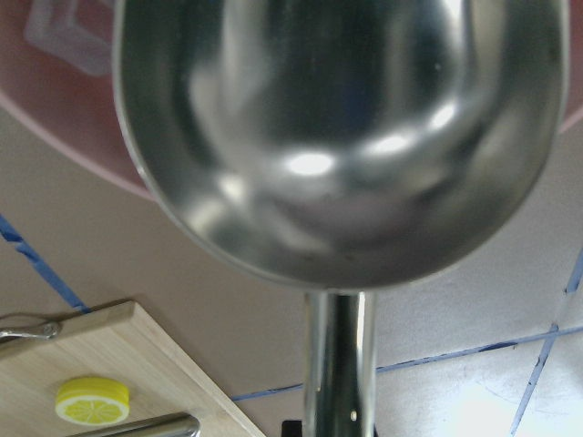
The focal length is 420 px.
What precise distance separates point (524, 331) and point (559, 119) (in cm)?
37.5

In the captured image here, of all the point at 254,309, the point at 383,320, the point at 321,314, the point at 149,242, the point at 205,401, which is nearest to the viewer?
the point at 321,314

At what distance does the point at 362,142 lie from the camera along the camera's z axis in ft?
0.359

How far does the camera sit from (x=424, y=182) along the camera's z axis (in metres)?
0.109

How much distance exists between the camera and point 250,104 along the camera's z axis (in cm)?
10.8

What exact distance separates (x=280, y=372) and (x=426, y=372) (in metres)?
0.160

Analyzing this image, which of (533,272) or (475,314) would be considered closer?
(533,272)

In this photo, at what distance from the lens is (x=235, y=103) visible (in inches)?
4.23

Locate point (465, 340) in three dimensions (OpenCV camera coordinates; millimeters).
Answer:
(169, 121, 413)

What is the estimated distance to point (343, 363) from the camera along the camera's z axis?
101mm

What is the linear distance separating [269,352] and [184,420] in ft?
0.374

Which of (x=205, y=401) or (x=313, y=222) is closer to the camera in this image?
(x=313, y=222)

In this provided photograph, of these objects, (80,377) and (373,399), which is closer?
(373,399)

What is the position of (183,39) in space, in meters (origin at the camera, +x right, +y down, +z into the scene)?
(-0.027, -0.044, 0.104)

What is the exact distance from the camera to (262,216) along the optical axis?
0.107 meters

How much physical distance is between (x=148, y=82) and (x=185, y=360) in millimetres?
316

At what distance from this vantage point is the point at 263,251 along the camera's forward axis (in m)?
0.104

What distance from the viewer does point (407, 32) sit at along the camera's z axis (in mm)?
107

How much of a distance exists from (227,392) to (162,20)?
404mm

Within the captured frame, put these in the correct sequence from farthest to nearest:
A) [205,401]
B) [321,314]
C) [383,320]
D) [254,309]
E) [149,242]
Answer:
1. [205,401]
2. [383,320]
3. [254,309]
4. [149,242]
5. [321,314]

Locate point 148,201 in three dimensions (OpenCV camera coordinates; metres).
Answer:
(-0.088, -0.010, 0.258)

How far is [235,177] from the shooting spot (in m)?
0.108

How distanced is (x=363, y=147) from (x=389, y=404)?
0.465 meters
